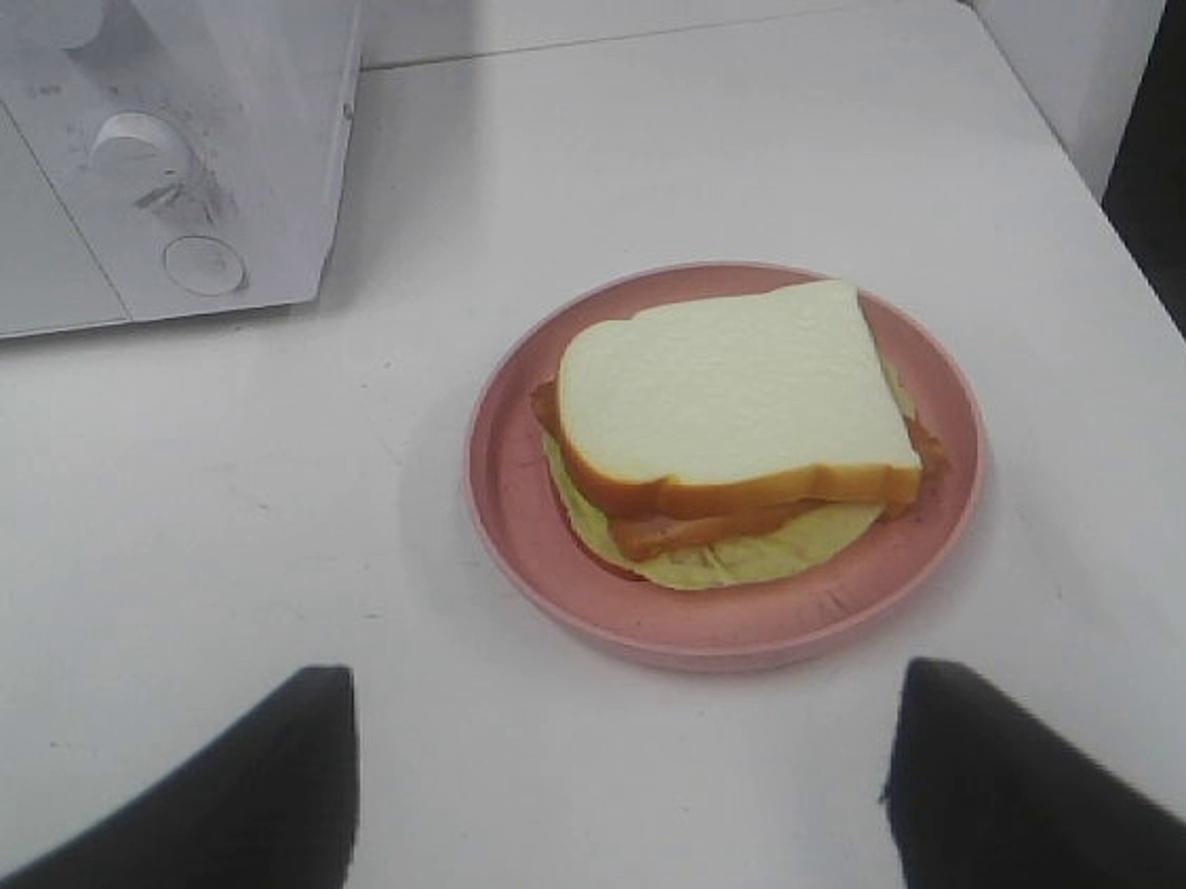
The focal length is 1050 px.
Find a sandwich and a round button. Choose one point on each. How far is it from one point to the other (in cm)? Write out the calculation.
Sandwich: pixel (734, 437), depth ≈ 39.5 cm
Round button: pixel (205, 264), depth ≈ 49.8 cm
Gap across the image ≈ 25.2 cm
Depth gap = 49.8 − 39.5 = 10.3 cm
Distance = √(gap across the image² + depth gap²) = √(25.2² + 10.3²) = 27.2 cm
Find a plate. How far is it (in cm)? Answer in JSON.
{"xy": [776, 622], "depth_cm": 39.2}
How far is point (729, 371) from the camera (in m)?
0.417
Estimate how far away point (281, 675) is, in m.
0.408
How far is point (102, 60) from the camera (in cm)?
42.0
